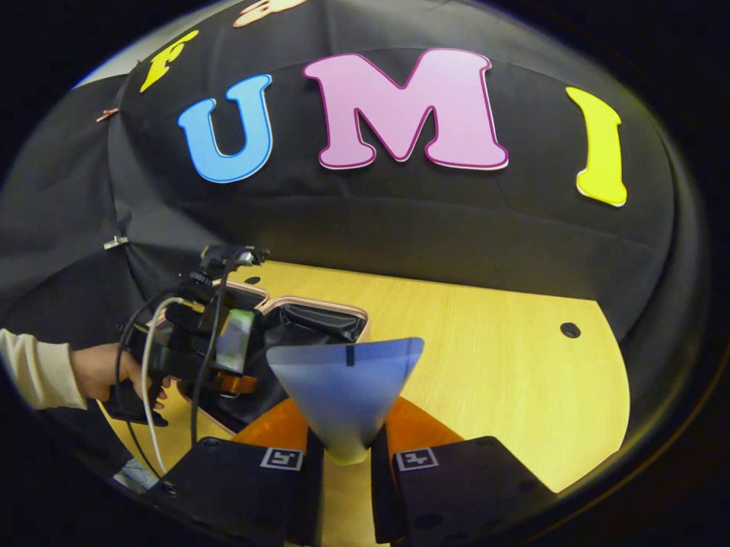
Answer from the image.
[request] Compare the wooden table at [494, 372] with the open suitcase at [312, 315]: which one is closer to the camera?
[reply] The wooden table
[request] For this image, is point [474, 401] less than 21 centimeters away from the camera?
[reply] No
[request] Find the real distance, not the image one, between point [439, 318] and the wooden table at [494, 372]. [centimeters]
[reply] 18.2 centimeters
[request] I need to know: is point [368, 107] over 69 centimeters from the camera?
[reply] No
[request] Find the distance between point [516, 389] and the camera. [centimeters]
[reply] 29.8 centimeters
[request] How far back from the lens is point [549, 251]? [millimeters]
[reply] 430 millimeters
